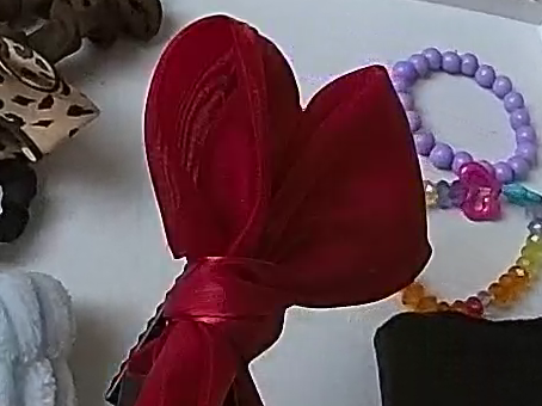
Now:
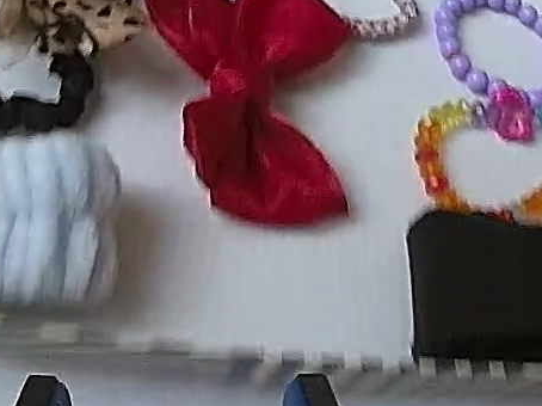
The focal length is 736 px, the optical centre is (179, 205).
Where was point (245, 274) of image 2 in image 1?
hidden
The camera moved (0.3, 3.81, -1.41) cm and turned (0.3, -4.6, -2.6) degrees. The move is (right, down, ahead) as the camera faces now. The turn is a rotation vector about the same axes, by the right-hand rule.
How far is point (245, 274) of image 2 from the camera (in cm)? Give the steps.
In image 1: hidden, so can't triangulate
Estimated depth: about 24.2 cm
